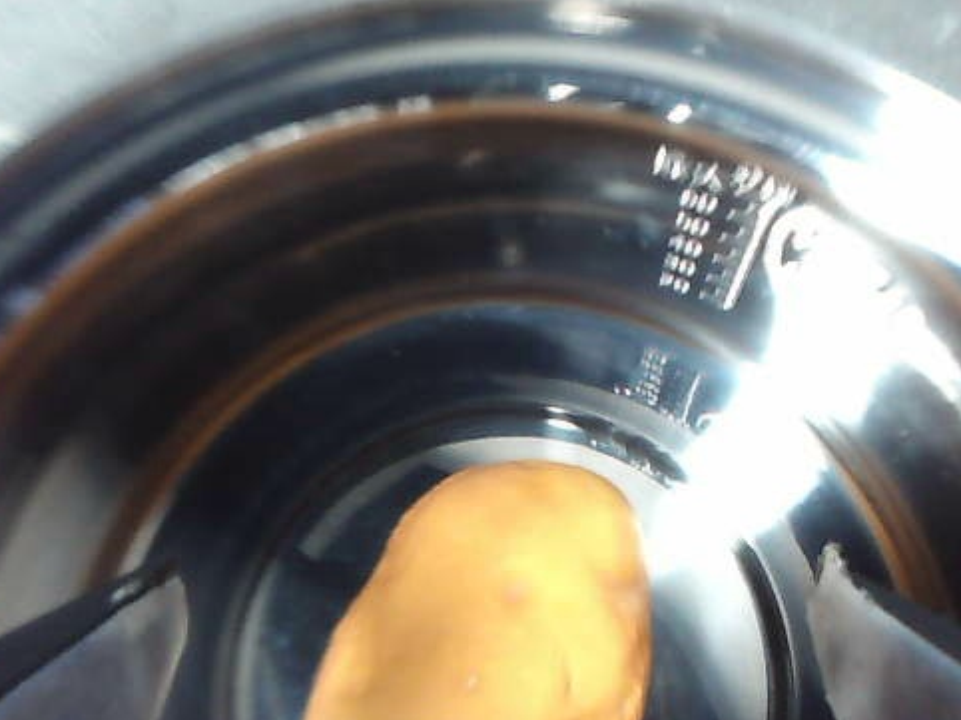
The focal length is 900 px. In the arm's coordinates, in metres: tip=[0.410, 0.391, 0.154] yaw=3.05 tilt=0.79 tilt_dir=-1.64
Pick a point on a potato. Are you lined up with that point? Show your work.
Potato: pixel (481, 679)
Going straight down, the gripper lands at: (500, 613)
Offset right in the picture ≈ -0.003 m
Offset up in the picture ≈ -0.010 m
Picture right, in the arm's axes = (cos(yaw), sin(yaw)) = (cos(3.05), sin(3.05)) = (-0.996, 0.091)
Picture up, in the arm's axes = (-sin(yaw), cos(yaw)) = (-0.091, -0.996)
Move = offset right × picture right + offset up × picture up = -0.003 × (-0.996, 0.091) + (-0.010) × (-0.091, -0.996) = (0.004, 0.010) m
Goal = tip + move = (0.410, 0.391) + (0.004, 0.010) = (0.414, 0.401) m
Distance to move = √(0.004² + 0.010²) = 0.011 m
Lined up (within 0.02 m)? 0.011 < 0.02, so yes
